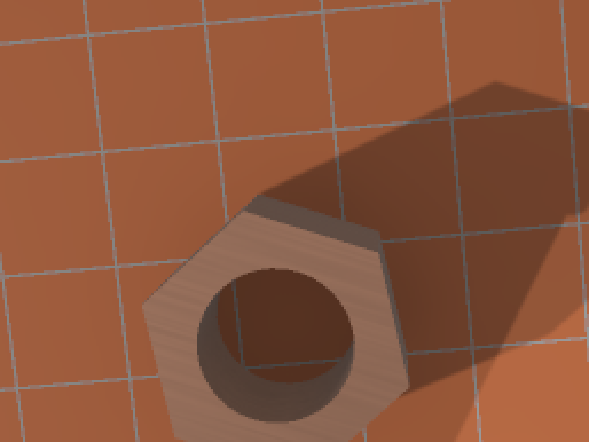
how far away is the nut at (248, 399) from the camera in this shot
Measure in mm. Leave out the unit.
149

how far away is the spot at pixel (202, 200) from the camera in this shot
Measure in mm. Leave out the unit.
156

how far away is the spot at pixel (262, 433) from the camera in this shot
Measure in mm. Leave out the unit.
143

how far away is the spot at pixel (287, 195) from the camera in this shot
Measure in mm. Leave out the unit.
155

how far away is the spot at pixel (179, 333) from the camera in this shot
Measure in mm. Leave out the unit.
142

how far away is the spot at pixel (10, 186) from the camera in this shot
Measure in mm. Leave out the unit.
158

